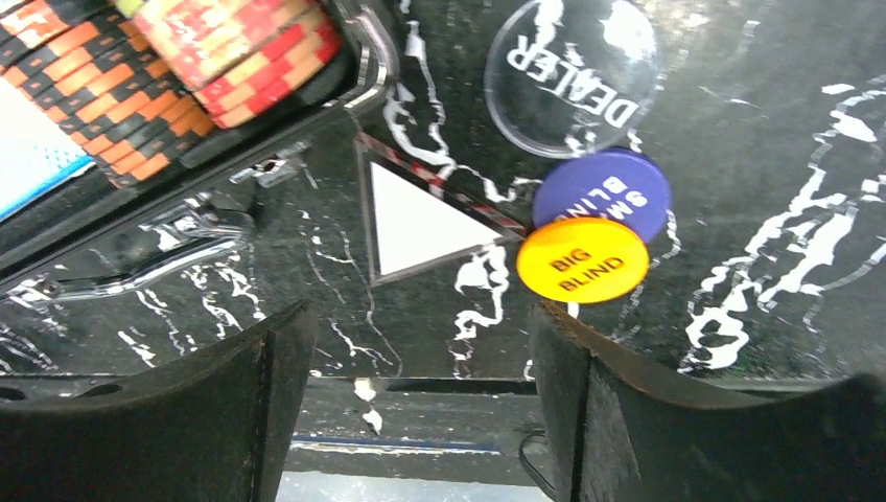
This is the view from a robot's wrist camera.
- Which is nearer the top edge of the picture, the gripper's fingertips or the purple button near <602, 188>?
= the purple button near <602, 188>
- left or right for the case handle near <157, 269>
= left
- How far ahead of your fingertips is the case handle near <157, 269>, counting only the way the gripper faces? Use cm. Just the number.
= 4.8
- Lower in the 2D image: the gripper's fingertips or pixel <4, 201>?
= the gripper's fingertips
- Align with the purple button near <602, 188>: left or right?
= right
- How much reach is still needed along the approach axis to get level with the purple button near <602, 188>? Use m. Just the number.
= 0.036
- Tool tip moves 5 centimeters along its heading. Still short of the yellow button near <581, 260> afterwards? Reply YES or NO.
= NO
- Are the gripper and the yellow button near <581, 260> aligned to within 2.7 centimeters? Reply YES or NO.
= NO
